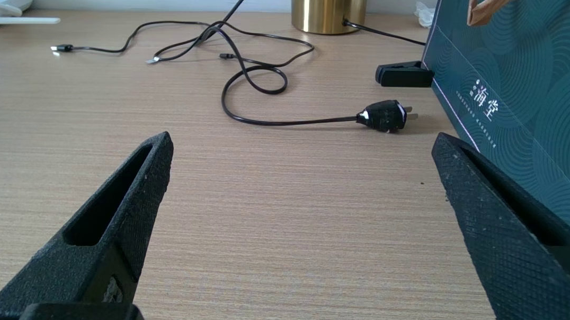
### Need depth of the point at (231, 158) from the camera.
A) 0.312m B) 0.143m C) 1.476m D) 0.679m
A

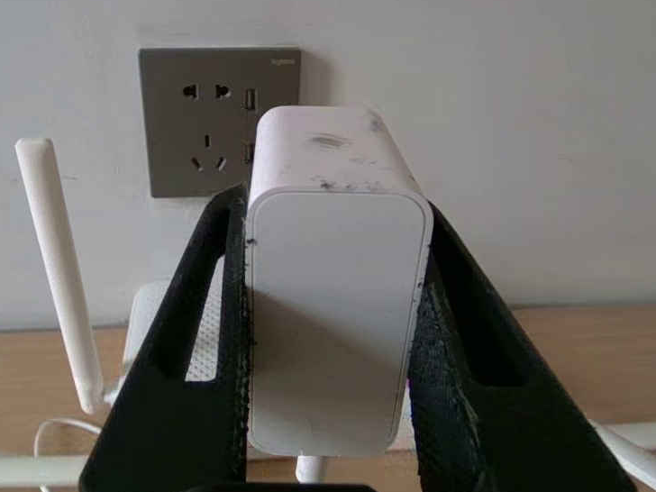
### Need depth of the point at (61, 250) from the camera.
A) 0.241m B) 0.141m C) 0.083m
A

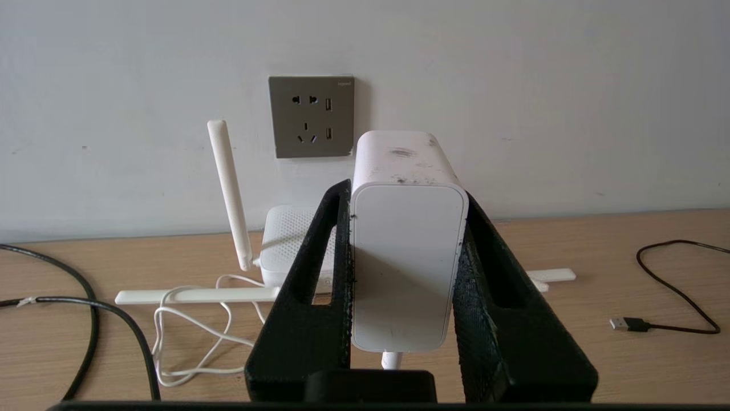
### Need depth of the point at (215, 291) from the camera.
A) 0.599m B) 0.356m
B

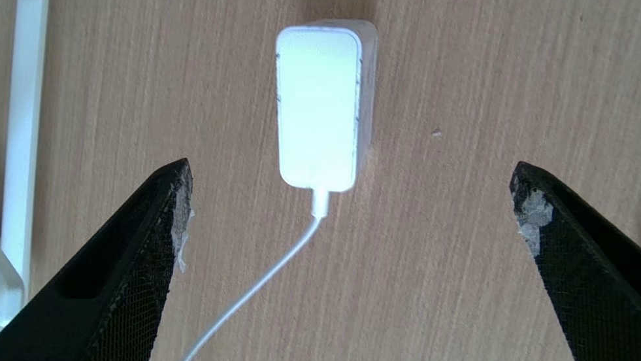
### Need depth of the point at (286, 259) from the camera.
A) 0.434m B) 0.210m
B

